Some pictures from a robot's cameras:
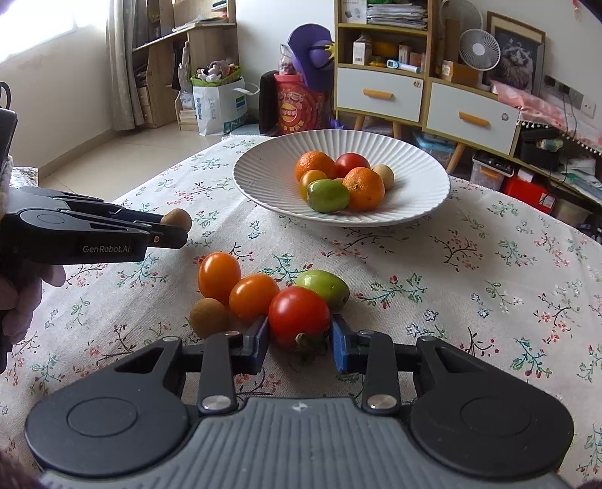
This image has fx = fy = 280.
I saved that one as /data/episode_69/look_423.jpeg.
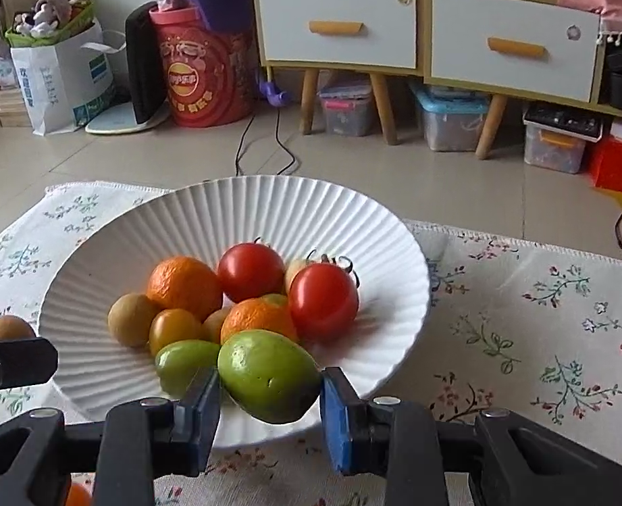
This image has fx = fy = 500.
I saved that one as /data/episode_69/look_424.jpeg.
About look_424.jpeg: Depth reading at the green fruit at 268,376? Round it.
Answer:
About 13 centimetres.
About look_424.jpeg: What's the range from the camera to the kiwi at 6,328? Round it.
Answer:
About 17 centimetres.
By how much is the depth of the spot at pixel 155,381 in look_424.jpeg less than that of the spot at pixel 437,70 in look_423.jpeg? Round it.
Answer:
57 centimetres.
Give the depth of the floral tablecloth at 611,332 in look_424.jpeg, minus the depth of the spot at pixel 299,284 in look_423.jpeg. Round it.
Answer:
9 centimetres.
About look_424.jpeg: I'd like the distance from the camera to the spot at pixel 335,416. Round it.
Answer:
About 11 centimetres.
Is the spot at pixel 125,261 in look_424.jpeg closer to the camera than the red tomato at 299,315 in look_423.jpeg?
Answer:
Nope.
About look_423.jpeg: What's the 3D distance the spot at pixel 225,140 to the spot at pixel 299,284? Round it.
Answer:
About 37 centimetres.
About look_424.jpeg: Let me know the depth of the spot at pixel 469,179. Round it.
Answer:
About 105 centimetres.
